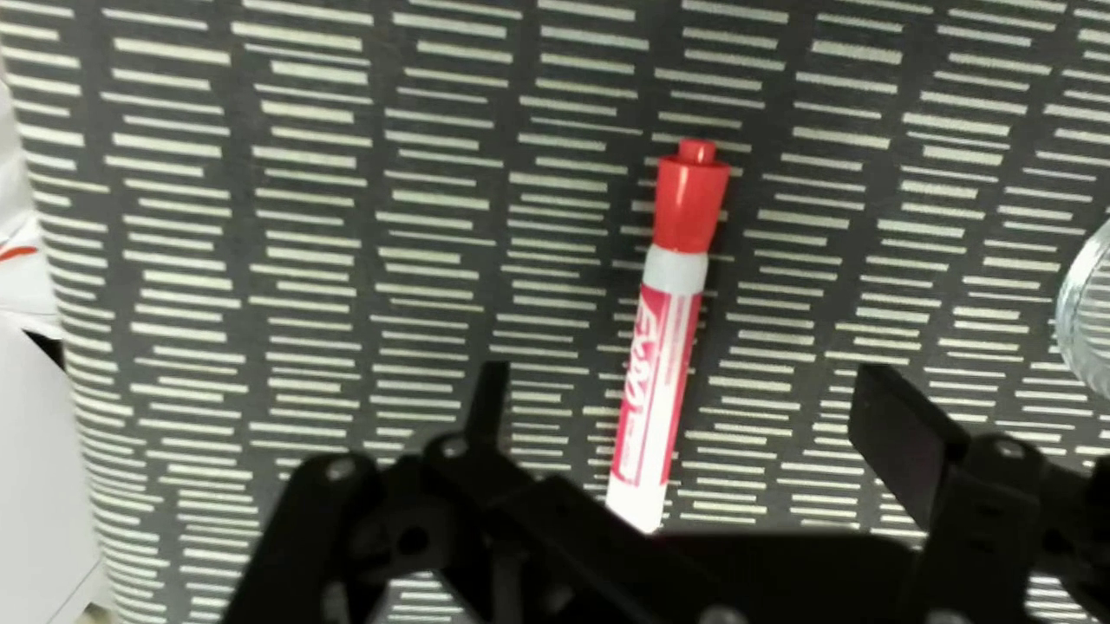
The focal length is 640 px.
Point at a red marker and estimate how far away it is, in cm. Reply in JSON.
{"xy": [668, 339], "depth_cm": 18.2}
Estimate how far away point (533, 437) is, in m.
0.212
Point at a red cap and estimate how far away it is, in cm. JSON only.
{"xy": [691, 204], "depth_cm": 16.3}
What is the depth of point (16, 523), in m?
0.629
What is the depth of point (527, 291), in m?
0.191
